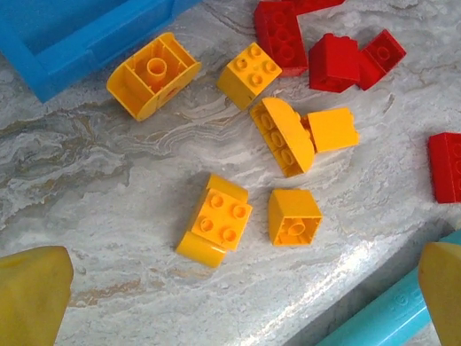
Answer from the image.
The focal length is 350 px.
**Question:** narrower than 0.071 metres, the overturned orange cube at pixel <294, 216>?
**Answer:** yes

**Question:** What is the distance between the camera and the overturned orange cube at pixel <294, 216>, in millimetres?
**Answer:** approximately 248 millimetres

